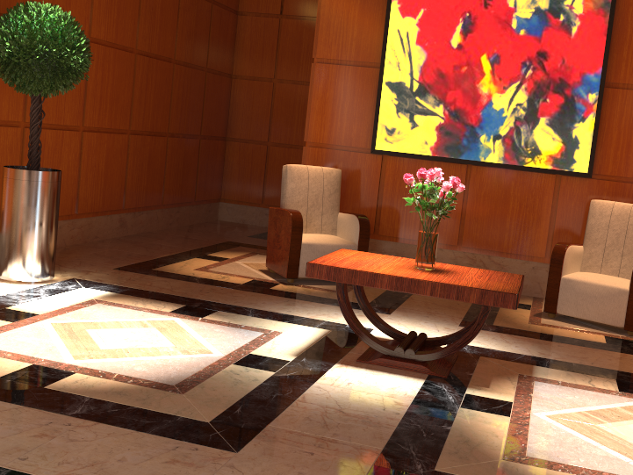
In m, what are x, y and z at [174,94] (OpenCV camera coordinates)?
(-1.56, -1.58, 8.62)

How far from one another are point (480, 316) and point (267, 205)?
6.07 metres

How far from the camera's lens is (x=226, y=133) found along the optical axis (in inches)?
396

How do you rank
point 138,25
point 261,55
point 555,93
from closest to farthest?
1. point 555,93
2. point 138,25
3. point 261,55

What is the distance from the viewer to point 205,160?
9.58 metres

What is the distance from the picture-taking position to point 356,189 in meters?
7.38

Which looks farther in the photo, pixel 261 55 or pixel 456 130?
pixel 261 55

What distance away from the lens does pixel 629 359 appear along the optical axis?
5059 mm

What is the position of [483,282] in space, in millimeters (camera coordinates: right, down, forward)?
(923, 248, 4273)

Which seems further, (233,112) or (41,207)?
(233,112)

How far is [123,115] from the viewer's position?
7712 mm

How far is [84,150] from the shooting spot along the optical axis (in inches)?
283

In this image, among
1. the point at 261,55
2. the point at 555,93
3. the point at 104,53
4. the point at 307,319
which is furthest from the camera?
the point at 261,55

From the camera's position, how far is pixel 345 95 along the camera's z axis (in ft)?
24.0

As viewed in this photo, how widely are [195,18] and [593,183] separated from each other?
4791 mm

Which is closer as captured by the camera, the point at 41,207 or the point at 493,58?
the point at 41,207

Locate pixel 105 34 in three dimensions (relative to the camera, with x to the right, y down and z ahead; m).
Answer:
(-1.94, -1.87, 7.23)

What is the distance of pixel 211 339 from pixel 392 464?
5.89ft

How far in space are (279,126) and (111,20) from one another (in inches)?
119

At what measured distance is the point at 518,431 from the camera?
11.6 feet

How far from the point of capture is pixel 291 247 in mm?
6414

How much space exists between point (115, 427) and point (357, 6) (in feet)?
16.8

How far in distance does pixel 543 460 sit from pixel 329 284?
3.51m
